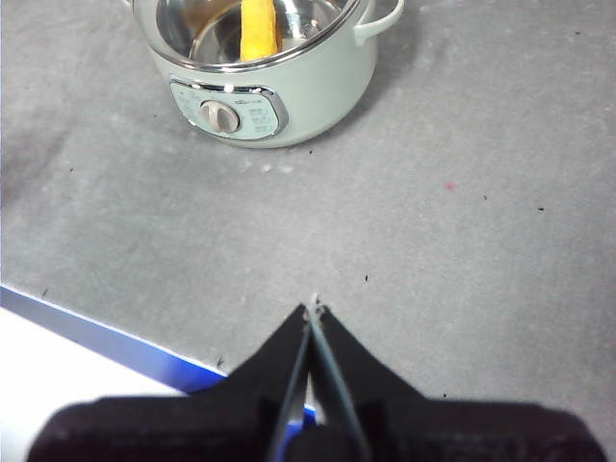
Please tell me whether the point at column 319, row 388 or the corn located at column 258, row 30 is farther from the camera.
I'd go with the corn located at column 258, row 30.

Is the point at column 82, row 380 more distant from the camera than 100cm?
No.

The point at column 342, row 82 — depth, in centimetres?
About 44cm.

whether the point at column 226, row 319 is farther from the viewer than the point at column 46, row 238
No.

camera to the point at column 112, row 328 distance pls
Measure in centimetres.
That's 44cm.

What is the distance between the camera and the point at column 526, row 89, in centimetres?
It's roughly 49cm from the lens.

I need the actual distance from the corn located at column 258, row 30 to the point at column 526, row 89, not the on-screen one. Measure in centimetres.
Somewhere around 31cm.

Please compute the straight-line distance between the point at column 226, row 319 and the point at column 82, row 380. Measure in centimetres.
About 15cm, straight-line.

